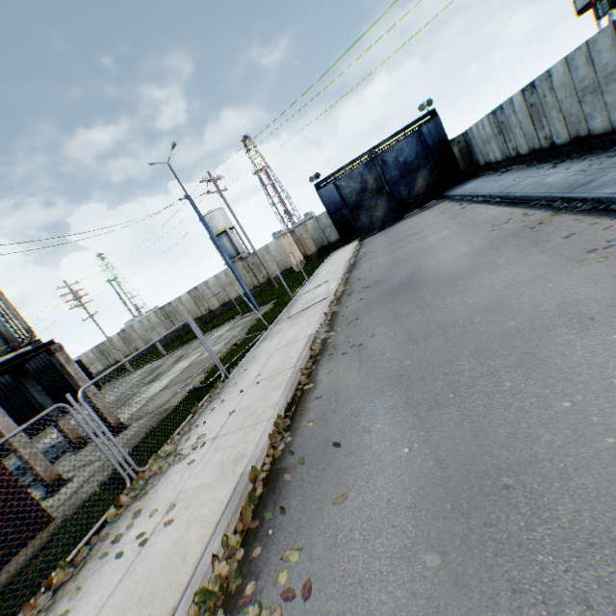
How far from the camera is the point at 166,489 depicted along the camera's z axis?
5.32 meters

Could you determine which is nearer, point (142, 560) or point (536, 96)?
point (142, 560)

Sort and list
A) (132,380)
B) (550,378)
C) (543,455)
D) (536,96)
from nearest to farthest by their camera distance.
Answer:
(543,455), (550,378), (536,96), (132,380)

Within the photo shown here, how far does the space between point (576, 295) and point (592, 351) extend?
151 cm

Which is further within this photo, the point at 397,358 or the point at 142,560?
the point at 397,358

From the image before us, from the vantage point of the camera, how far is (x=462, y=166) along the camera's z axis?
24.8 meters

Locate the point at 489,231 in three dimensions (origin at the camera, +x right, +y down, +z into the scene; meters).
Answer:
(5.80, -2.45, 9.84)

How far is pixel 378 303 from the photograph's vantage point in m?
9.09

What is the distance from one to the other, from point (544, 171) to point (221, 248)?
52.1 ft

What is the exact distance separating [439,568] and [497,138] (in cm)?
2269

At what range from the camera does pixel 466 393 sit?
400 cm

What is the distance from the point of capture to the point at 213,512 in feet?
13.6

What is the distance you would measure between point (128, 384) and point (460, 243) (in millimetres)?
20418

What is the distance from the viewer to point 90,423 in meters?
5.61

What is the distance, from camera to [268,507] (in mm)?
3988

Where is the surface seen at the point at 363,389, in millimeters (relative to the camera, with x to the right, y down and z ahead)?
(961, 1412, 5348)

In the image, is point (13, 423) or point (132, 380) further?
point (132, 380)

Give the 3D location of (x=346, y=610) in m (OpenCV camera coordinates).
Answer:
(0.31, 2.46, 2.51)

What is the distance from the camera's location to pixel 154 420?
9.51 meters

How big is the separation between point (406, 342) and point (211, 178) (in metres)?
20.2

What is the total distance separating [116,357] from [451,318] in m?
39.2

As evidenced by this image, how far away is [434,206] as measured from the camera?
22.3m

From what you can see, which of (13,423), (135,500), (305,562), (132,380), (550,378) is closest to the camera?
(305,562)
